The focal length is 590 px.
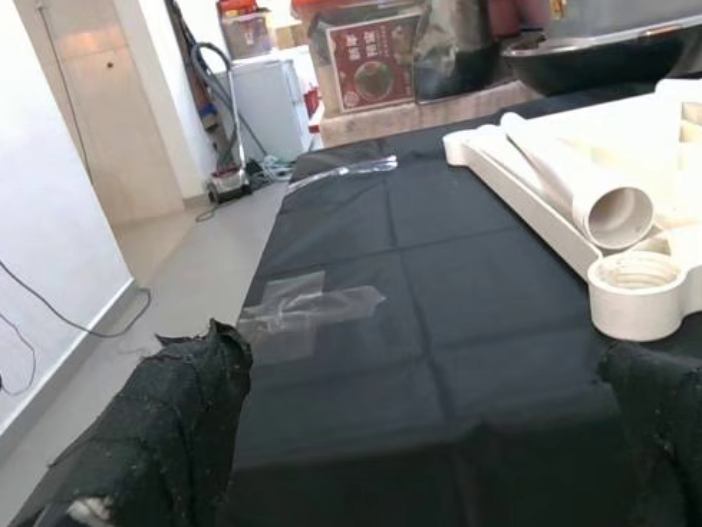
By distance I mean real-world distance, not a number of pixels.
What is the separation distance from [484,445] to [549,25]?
104.2cm

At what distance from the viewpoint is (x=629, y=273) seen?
0.35 m

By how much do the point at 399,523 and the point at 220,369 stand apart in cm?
28.1

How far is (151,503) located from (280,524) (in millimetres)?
296

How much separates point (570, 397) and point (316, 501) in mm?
154

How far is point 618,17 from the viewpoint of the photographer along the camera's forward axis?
3.221 ft

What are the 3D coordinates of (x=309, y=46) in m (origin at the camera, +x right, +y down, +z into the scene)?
(-0.092, -0.488, 1.367)

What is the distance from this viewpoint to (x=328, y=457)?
0.33m

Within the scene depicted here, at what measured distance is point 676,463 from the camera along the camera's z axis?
76mm

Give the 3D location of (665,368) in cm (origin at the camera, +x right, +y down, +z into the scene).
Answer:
(4.4, 1.5, 8.0)

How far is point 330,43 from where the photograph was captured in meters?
1.35

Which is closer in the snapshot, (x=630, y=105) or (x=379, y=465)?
(x=379, y=465)

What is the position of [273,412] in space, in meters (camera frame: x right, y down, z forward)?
(-0.047, 0.093, 0.367)

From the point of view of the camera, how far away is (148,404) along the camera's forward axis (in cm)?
7.5

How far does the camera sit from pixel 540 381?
33.4 centimetres

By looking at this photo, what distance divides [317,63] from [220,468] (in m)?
1.38

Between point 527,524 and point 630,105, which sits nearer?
point 527,524

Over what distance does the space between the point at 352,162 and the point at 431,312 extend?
533 millimetres

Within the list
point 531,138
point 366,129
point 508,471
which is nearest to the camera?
point 508,471

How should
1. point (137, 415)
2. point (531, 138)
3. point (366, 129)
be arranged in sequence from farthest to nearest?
point (366, 129) → point (531, 138) → point (137, 415)

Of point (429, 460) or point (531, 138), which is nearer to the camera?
point (429, 460)

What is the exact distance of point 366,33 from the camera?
134.0 cm

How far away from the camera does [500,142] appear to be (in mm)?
706
